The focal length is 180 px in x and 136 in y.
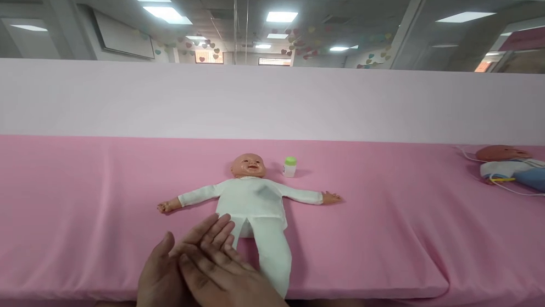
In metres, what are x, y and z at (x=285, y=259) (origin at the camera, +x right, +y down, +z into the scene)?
(0.019, 0.242, 0.333)

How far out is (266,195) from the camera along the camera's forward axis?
466 mm

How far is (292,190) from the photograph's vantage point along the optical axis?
1.731ft

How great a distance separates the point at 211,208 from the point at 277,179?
0.254m

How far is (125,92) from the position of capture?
4.948 feet

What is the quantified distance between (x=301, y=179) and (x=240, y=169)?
239 mm

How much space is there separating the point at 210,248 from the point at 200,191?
0.234 metres

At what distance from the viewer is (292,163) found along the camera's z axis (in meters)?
0.633

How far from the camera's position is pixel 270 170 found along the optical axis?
2.241ft

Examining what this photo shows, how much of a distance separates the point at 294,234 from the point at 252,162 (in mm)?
258

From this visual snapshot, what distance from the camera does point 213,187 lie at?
515mm

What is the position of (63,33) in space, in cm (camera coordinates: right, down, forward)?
(-205.2, -155.7, 132.0)

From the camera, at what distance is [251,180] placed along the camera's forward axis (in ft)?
1.672

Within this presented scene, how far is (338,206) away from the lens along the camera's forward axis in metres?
0.531

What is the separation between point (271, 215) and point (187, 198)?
0.759 feet

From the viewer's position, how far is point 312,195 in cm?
52.9

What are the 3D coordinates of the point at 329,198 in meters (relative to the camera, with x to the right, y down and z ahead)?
(0.159, 0.171, 0.554)
